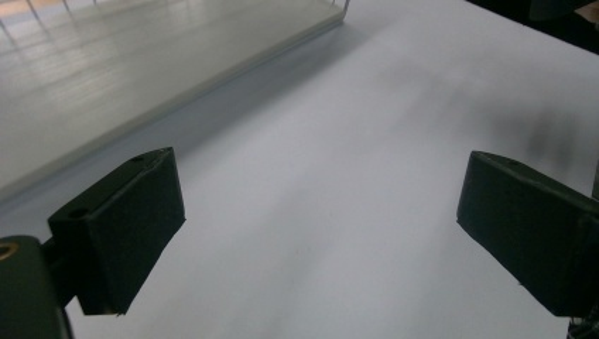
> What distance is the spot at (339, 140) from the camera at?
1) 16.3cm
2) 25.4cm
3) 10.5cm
2
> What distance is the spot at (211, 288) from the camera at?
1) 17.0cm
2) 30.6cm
1
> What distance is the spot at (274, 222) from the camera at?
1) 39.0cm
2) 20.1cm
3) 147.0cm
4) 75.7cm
2
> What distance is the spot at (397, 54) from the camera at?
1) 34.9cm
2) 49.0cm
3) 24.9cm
1
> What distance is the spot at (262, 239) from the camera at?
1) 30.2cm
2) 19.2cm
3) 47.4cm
2
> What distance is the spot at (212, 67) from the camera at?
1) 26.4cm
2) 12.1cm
1
